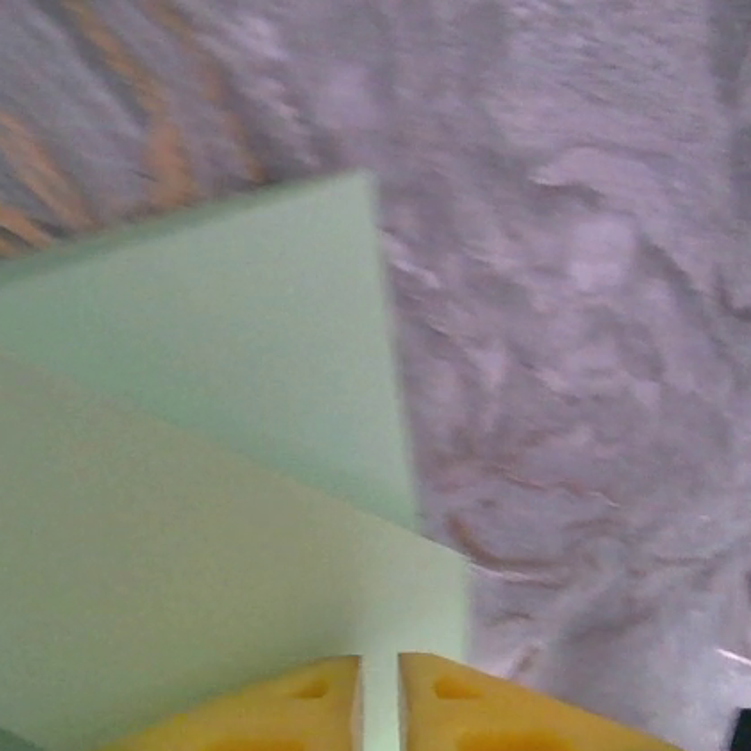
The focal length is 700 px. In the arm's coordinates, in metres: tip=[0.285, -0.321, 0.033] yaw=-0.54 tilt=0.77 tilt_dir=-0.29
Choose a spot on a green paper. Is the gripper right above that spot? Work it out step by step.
Green paper: at (234, 320)
Going straight down, the gripper lands at: (293, 636)
Gap right in the picture ≈ -0.010 m
Gap up in the picture ≈ 0.049 m
Picture right, in the arm's axes = (cos(yaw), sin(yaw)) = (cos(-0.54), sin(-0.54)) = (0.858, -0.514)
Picture up, in the arm's axes = (-sin(yaw), cos(yaw)) = (0.514, 0.858)
Move = gap right × picture right + gap up × picture up = -0.010 × (0.858, -0.514) + 0.049 × (0.514, 0.858) = (0.017, 0.047) m
Target = tip + move = (0.285, -0.321) + (0.017, 0.047) = (0.302, -0.274) m
Distance to move = √(0.017² + 0.047²) = 0.050 m
Lined up (within 0.02 m)? 0.050 ≥ 0.02, so no
